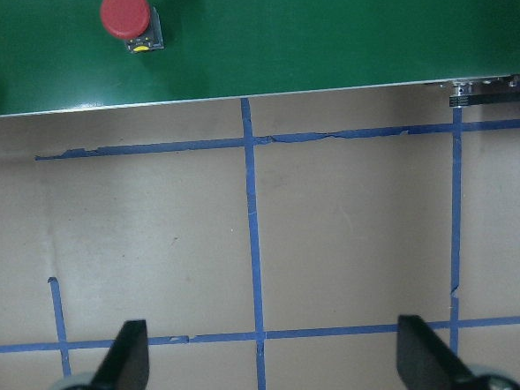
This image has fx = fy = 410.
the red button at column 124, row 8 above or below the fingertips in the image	Above
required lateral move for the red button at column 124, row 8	Left
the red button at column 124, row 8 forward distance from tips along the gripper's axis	18.9 cm
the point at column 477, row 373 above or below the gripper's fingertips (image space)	Below
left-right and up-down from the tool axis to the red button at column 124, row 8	10.4 cm to the left, then 17.4 cm up
